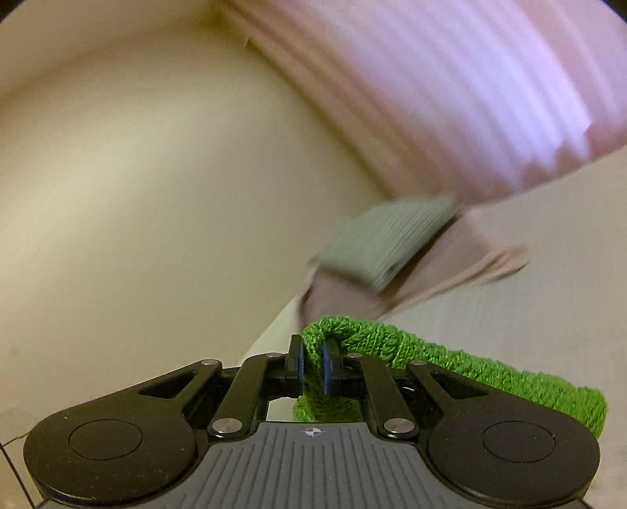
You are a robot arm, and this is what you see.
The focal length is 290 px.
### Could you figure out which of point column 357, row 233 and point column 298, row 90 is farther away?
point column 298, row 90

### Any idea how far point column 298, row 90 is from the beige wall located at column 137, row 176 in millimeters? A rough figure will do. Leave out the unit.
1072

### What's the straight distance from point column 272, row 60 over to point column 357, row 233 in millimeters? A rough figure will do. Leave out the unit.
1374

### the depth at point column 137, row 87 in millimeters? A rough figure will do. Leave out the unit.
1006

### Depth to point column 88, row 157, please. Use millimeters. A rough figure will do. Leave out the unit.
868

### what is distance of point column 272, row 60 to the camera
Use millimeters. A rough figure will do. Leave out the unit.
1454

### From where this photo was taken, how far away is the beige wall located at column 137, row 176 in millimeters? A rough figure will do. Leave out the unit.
971

